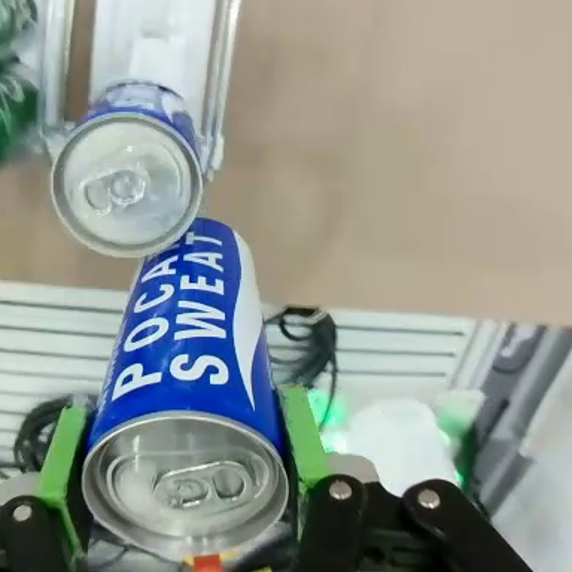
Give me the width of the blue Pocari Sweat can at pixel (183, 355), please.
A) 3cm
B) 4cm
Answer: B
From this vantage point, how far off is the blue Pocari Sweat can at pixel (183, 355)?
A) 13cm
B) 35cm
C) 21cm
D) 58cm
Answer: A
